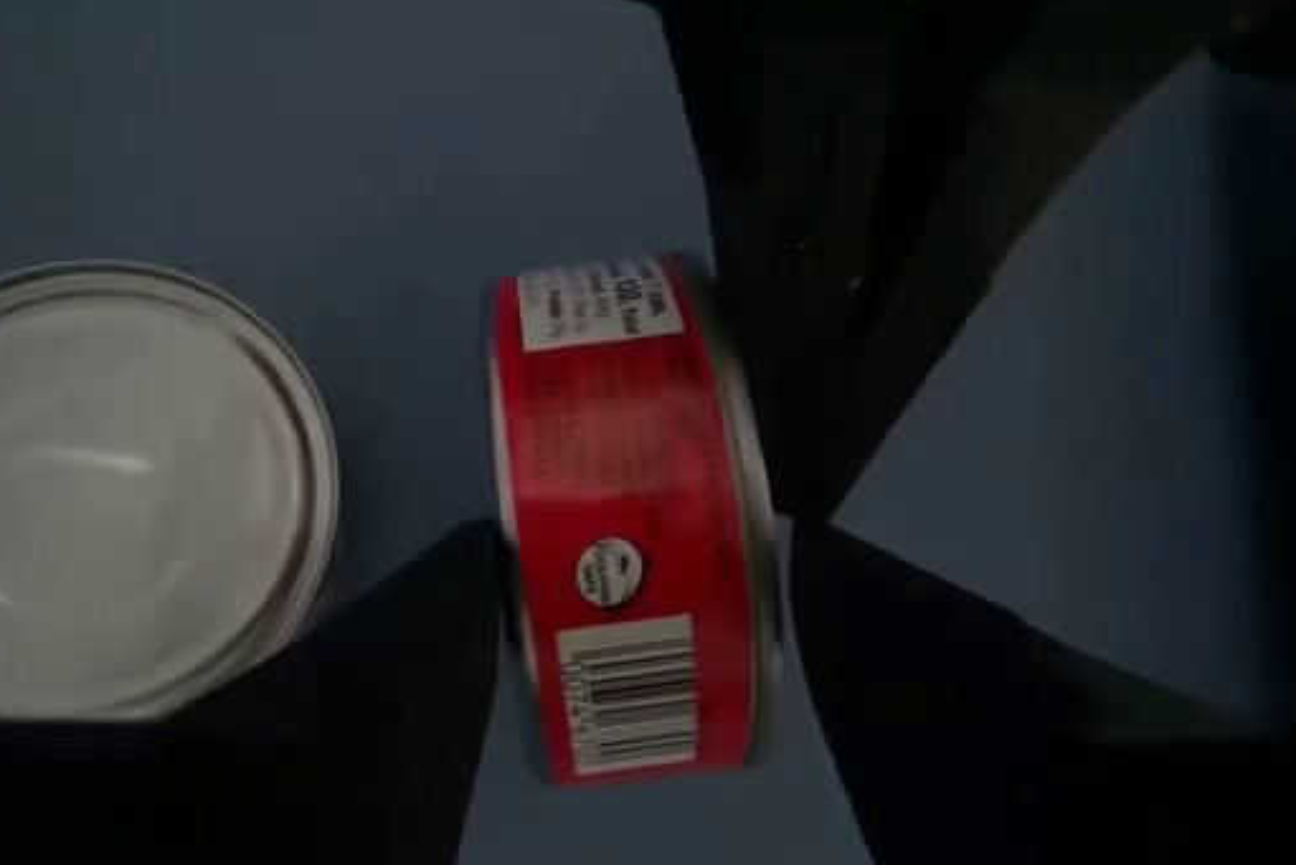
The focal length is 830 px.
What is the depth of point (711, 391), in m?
0.099
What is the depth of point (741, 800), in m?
0.174
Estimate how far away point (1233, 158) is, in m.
0.238
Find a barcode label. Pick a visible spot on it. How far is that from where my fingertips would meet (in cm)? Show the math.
Where the fingertips would meet: at (646, 554), depth ≈ 10.9 cm
Barcode label: at (630, 696), depth ≈ 10.1 cm
Forward = object depth − fingertip depth = 10.1 − 10.9 = -0.8 cm
Right of the fingertips ≈ -0.3 cm
Down from the fingertips ≈ 1.6 cm
Total distance = √(forward² + right² + down²) = √((-0.8)² + (-0.3)² + 1.6²) = 1.8 cm
